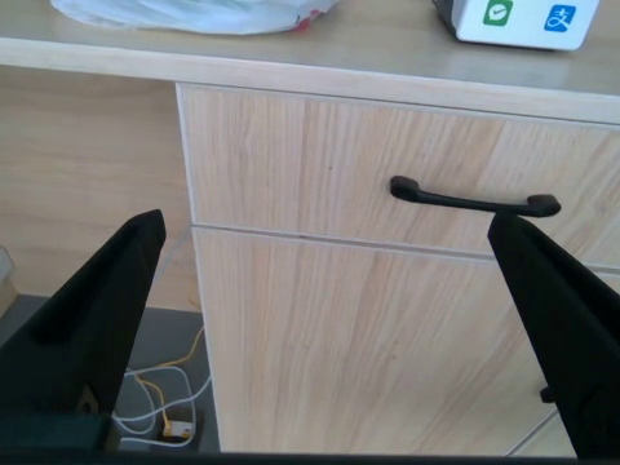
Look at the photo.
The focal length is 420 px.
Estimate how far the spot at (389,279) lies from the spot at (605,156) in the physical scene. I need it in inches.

7.9 inches

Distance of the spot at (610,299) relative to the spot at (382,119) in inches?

9.6 inches

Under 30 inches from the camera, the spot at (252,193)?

Yes

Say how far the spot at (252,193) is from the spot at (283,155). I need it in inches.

1.9 inches

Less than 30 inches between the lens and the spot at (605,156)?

Yes

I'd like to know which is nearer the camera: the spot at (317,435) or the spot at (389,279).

The spot at (389,279)

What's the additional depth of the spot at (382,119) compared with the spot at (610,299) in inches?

8.8 inches

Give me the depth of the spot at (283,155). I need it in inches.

13.6 inches

